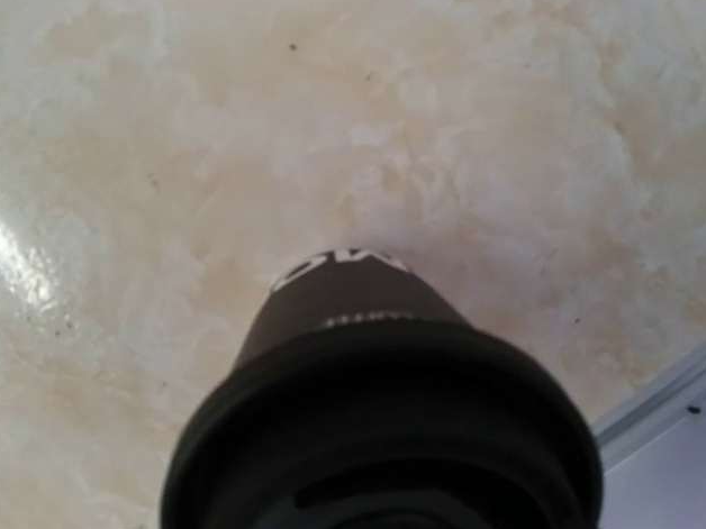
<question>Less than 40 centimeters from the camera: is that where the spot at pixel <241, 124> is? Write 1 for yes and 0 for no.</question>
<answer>1</answer>
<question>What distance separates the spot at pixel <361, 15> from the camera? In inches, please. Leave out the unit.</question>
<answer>7.0</answer>
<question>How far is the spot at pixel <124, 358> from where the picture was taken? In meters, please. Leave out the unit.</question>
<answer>0.207</answer>
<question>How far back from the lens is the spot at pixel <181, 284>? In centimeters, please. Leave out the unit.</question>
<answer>20.0</answer>
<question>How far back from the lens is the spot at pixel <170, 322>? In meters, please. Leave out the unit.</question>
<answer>0.204</answer>
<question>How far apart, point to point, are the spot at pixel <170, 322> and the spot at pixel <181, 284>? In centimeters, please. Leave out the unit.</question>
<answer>1.6</answer>
